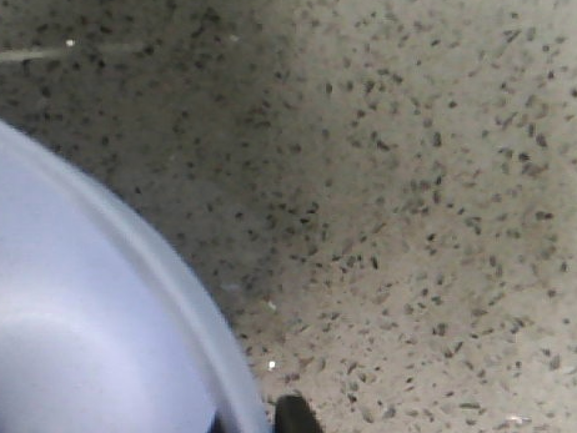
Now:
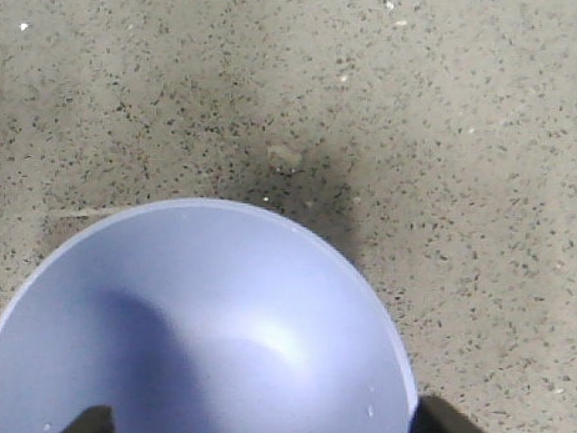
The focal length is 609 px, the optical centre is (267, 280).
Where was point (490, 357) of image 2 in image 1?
[457, 316]
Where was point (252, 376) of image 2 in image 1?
[63, 365]
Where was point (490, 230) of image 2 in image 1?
[465, 92]
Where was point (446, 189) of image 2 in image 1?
[391, 15]
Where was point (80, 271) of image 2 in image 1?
out of view
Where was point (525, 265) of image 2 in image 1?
[523, 155]
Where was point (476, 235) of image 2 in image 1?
[441, 102]
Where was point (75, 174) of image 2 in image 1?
out of view
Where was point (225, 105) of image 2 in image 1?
out of view
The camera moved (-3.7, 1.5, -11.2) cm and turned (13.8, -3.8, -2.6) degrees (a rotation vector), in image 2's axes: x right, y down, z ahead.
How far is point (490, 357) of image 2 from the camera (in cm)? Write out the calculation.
Match in image 1: (457, 316)
Lens distortion: small
Without the rotation = (457, 316) rotated by (-13.8, 3.8, 2.6) degrees = (507, 482)
Disparity in y = 482 − 357 = 125 px
Pixels from centre = 482 − 280 = 202 px
Depth = (focal length × move down − pixels from centre × move ahead) / disparity = (609 × 1.5 − 202 × (-11.2)) / 125 = (913.5 − (-2262.4)) / 125 = 3175.9 / 125 = 25.4 cm
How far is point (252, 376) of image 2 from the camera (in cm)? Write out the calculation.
Match in image 1: (63, 365)
Lens distortion: small
Without the rotation = (63, 365) rotated by (-13.8, 3.8, 2.6) degrees = (89, 510)
Disparity in x = 89 − 252 = -163 px
Pixels from centre = 89 − 267 = -178 px
Depth = (focal length × move right − pixels from centre × move ahead) / disparity = (609 × (-3.7) − (-178) × (-11.2)) / (-163) = (-2253.3 − 1993.6) / (-163) = -4246.9 / (-163) = 26.1 cm
